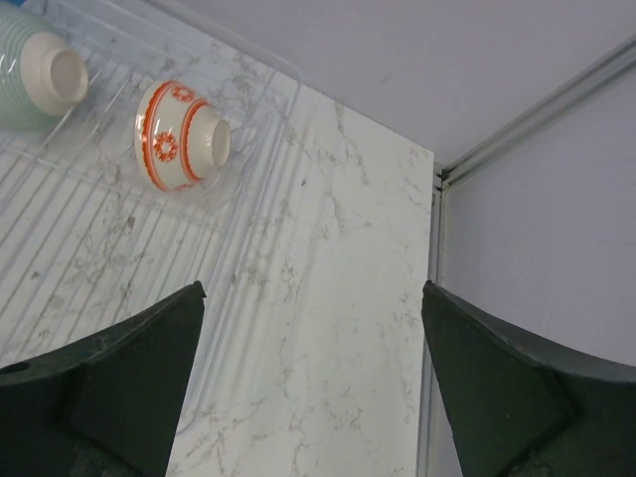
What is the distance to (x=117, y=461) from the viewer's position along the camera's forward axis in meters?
0.09

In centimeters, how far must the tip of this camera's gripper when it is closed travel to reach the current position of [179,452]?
31.4

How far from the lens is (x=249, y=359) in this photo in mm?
428

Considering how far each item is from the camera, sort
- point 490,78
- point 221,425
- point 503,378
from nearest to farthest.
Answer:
point 503,378 → point 221,425 → point 490,78

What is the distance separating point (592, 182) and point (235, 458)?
0.51 m

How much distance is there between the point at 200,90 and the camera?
0.52 meters

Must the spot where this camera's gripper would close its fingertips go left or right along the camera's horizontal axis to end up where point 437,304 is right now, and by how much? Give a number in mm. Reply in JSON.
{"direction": "right", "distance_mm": 43}

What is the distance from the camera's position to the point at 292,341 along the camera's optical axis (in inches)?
17.96

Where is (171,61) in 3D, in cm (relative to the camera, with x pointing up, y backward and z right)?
(24.1, -52.1, -19.6)

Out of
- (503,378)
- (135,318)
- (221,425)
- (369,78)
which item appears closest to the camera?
(503,378)

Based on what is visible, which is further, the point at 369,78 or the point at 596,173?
the point at 369,78

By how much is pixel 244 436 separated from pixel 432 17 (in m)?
0.54

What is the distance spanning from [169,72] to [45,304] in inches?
12.88

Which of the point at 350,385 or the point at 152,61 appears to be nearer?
the point at 350,385

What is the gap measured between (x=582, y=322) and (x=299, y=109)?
45.9 cm

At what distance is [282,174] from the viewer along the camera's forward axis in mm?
534

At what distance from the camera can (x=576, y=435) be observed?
6.2cm

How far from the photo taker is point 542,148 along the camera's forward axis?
0.55 meters

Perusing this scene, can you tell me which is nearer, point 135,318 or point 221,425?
point 135,318

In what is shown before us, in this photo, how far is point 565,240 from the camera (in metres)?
0.47

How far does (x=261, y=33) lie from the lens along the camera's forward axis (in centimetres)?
55.3

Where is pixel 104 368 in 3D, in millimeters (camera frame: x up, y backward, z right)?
(-27, -81, -44)

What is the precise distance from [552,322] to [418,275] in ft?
0.60

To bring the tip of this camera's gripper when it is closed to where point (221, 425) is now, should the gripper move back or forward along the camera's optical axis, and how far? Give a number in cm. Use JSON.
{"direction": "forward", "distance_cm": 24.3}

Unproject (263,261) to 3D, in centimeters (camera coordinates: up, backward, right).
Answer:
(-2.7, -47.6, -6.4)

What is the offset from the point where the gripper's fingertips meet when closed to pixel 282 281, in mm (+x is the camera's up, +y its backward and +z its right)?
(-31, -329, -39)

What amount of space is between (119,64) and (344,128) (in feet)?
1.06
